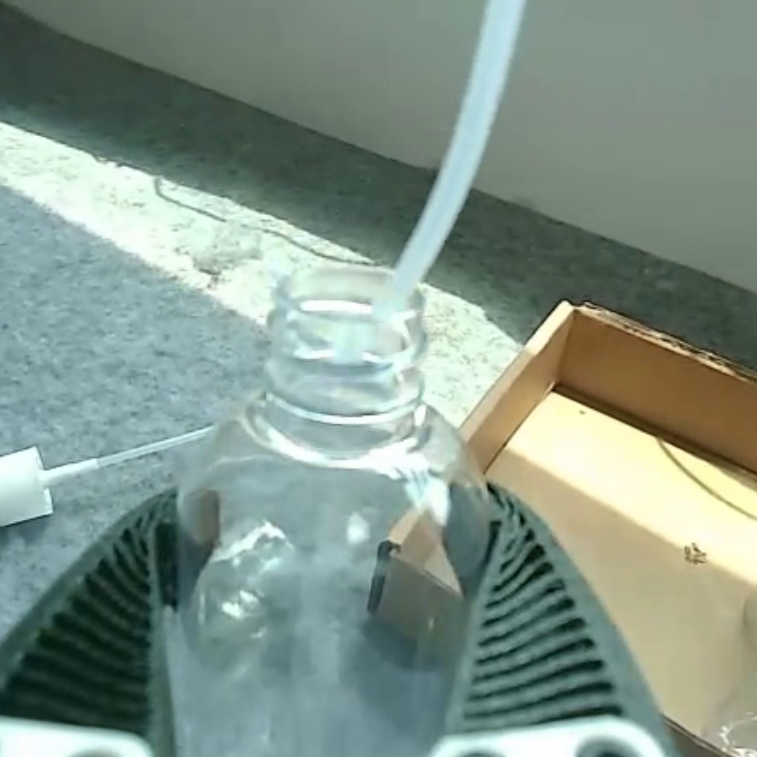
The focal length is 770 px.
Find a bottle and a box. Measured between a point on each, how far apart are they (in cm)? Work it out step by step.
Bottle: at (337, 457), depth: about 10.4 cm
Box: at (653, 452), depth: about 30.8 cm
Gap across the image: about 12.4 cm
Depth gap = 30.8 - 10.4 = 20.4 cm
Total distance = sqrt(gap across the image^2 + depth gap^2) = sqrt(12.4^2 + 20.4^2) = 23.9 cm
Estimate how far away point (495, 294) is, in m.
0.389
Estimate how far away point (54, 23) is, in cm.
61.9
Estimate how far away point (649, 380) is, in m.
0.313
